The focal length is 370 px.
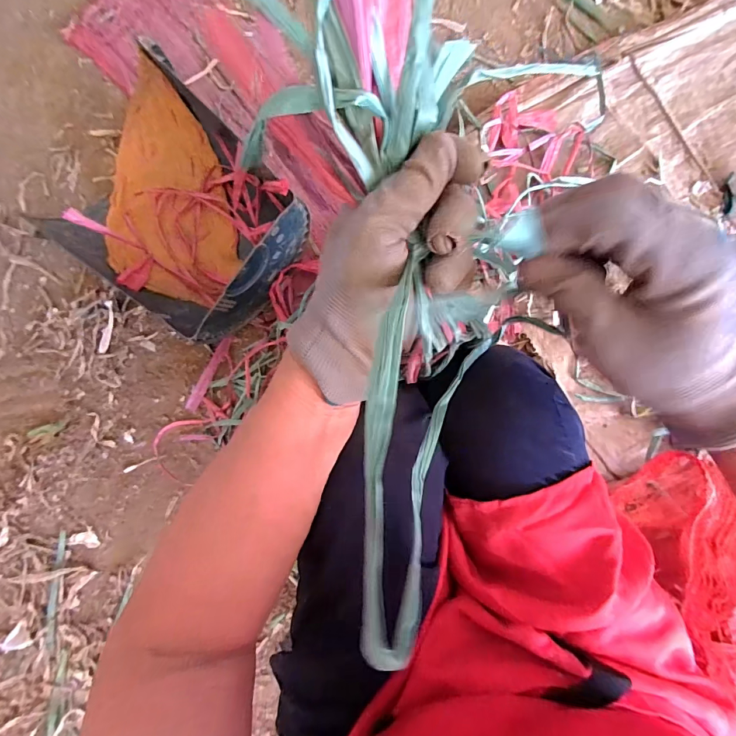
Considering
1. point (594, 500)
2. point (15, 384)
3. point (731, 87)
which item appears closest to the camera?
point (594, 500)

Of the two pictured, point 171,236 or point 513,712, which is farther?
point 171,236

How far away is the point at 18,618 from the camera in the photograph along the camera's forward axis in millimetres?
770

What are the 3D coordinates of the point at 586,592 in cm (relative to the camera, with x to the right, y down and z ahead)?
(16.1, 16.5, 27.3)

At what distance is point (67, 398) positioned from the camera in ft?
2.449

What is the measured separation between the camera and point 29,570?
2.517 feet

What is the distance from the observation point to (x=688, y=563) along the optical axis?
19.77 inches

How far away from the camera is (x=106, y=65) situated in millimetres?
750

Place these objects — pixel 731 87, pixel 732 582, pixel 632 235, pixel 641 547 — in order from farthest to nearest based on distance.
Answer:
pixel 731 87 > pixel 732 582 > pixel 641 547 > pixel 632 235

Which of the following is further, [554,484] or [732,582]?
[732,582]

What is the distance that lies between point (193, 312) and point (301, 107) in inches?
21.43

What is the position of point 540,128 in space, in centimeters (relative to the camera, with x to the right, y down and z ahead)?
(30.8, -42.8, 66.2)

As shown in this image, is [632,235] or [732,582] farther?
[732,582]

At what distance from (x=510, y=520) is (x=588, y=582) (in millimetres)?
74

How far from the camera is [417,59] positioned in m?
0.163

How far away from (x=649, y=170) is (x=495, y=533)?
2.347 ft

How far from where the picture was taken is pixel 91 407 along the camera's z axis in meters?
0.737

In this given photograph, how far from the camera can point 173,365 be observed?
0.711 meters

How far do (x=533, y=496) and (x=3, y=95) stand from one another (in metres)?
1.211

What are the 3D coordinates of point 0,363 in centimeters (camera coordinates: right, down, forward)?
(-75.9, -0.9, 76.7)

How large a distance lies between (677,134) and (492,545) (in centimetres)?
80.3

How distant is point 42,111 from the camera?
76.2 cm

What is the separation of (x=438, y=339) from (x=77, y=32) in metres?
1.060
